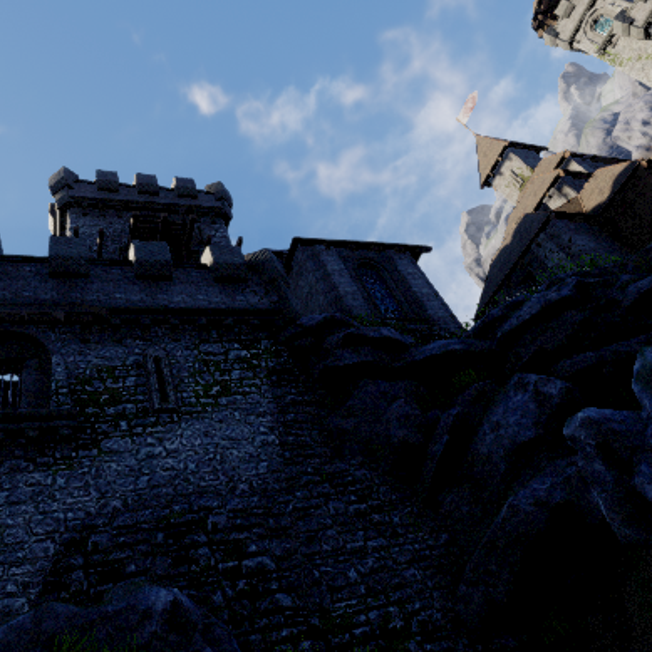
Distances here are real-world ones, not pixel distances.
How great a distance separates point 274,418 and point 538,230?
17759 millimetres

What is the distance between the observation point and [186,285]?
19706mm

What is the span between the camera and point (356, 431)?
1706cm

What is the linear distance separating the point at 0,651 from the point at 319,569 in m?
7.34

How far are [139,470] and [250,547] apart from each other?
3.70 metres

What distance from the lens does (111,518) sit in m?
12.8

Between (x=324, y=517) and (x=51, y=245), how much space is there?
1312 centimetres

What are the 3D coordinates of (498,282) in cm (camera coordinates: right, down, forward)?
(894, -228, 3040)

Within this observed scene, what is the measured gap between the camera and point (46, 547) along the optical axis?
38.6 ft

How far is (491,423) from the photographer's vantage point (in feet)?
51.6

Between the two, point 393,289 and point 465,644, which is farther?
point 393,289

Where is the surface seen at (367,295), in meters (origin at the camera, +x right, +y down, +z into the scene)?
(1.64, -1.27, 23.63)

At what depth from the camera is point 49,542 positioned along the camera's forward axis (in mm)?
11878

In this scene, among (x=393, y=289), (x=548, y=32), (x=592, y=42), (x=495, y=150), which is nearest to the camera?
(x=393, y=289)

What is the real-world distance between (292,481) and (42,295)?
33.6 feet

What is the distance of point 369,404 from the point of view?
697 inches

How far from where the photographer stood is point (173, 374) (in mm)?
16896

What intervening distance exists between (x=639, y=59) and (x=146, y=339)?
57.2m

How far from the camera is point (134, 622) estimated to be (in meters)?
9.11

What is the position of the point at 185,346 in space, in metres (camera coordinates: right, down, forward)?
(-4.92, 0.71, 17.99)

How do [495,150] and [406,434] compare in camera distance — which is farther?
[495,150]

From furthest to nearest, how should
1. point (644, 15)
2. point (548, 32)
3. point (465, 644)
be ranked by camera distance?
1. point (548, 32)
2. point (644, 15)
3. point (465, 644)

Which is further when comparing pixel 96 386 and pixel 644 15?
pixel 644 15
